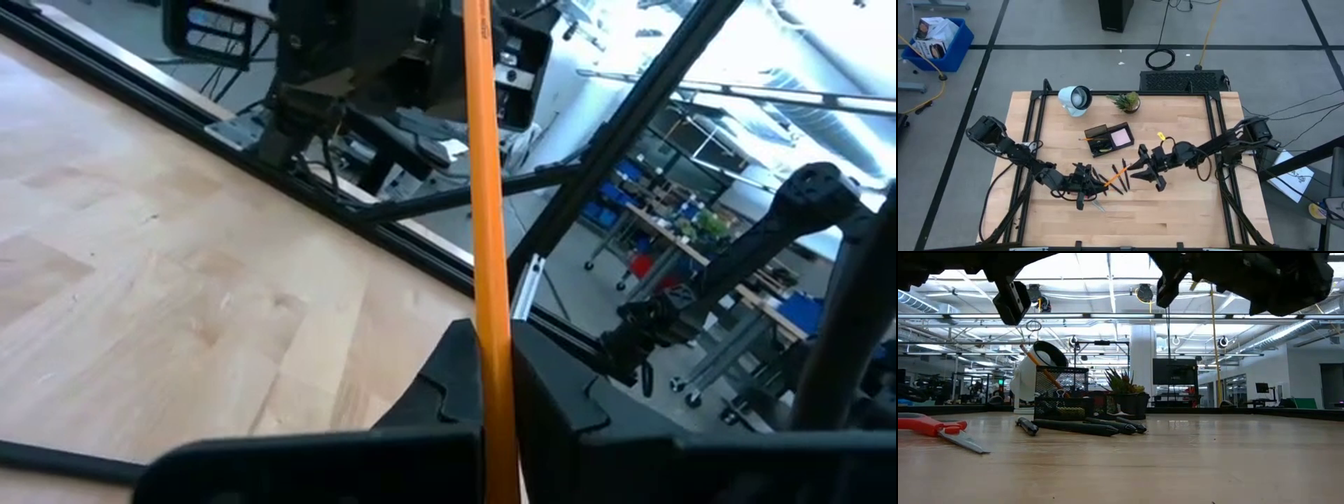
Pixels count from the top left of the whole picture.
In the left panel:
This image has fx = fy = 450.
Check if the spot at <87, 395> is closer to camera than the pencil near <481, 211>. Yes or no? no
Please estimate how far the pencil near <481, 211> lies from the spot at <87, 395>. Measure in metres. Going straight from the pencil near <481, 211> to the spot at <87, 395> covers 0.262 metres.
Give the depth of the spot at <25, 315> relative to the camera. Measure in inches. From where the picture was taken, the spot at <25, 315> is about 10.1 inches away.
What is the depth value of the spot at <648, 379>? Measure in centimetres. The estimated depth of the spot at <648, 379> from the camera is 72.6 centimetres.
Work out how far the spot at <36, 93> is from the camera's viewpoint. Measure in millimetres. The spot at <36, 93> appears at a camera distance of 445 millimetres.
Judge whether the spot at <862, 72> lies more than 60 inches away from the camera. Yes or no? yes
